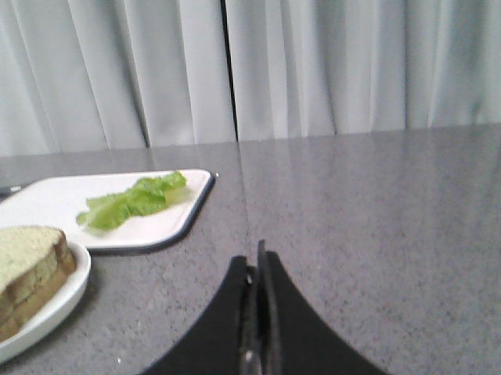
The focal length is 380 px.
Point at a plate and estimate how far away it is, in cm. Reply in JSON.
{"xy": [21, 341], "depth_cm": 27.7}
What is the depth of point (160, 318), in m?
0.309
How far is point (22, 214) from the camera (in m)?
0.529
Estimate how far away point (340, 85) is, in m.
0.742
